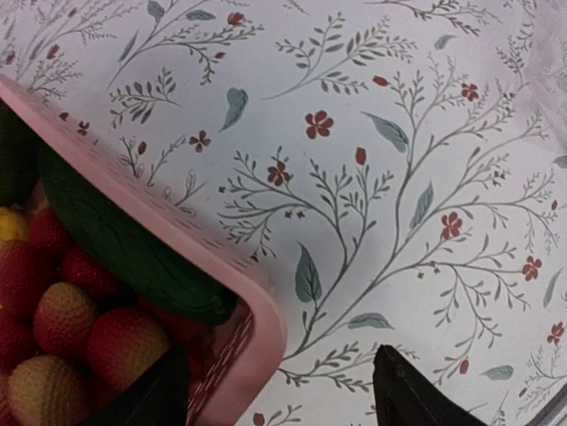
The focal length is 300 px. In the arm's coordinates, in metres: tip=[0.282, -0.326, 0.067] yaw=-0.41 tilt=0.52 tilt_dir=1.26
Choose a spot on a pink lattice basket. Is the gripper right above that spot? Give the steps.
Pink lattice basket: at (227, 388)
Going straight down, the gripper lands at: (288, 312)
Offset right in the image ≈ -0.017 m
Offset up in the image ≈ -0.004 m
Image right, in the arm's axes = (cos(yaw), sin(yaw)) = (cos(-0.41), sin(-0.41)) = (0.917, -0.399)
Image up, in the arm's axes = (-sin(yaw), cos(yaw)) = (0.399, 0.917)
Move = offset right * image right + offset up * image up = -0.017 * (0.917, -0.399) + (-0.004) * (0.399, 0.917) = (-0.017, 0.003) m
Goal = tip + move = (0.282, -0.326) + (-0.017, 0.003) = (0.265, -0.323) m
Length of the move = sqrt((-0.017)^2 + 0.003^2) = 0.017 m
Lined up (within 0.02 m)? 0.017 < 0.02, so yes
